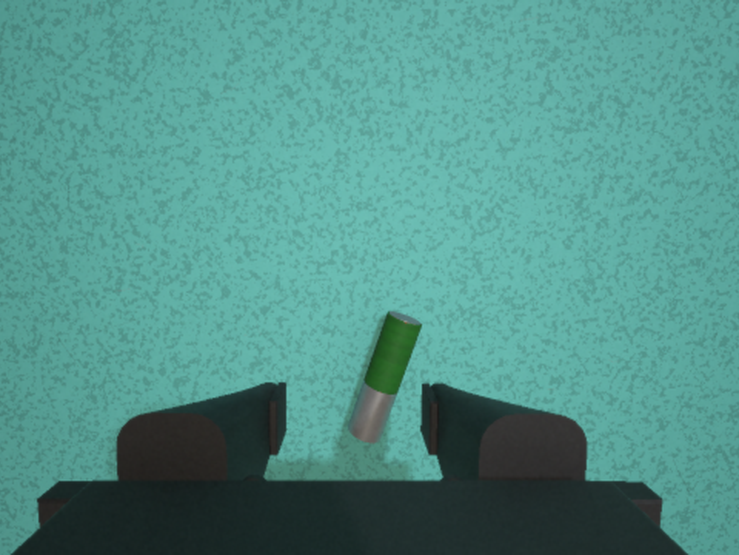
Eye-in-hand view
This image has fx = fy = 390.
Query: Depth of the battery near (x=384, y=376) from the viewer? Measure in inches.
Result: About 5.8 in from the camera.
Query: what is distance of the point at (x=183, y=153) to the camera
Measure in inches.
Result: It's roughly 5.9 in from the lens.
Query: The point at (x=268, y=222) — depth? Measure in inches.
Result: Around 6.0 in.
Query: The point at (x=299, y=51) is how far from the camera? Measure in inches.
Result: I'd say 5.7 in.
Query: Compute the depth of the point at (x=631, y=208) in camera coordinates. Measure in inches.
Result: Its depth is about 6.1 in.
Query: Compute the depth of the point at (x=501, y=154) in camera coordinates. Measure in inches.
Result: Around 6.0 in.
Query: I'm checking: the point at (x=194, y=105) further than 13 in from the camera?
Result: No
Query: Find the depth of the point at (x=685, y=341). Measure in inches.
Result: Looks like 6.5 in.
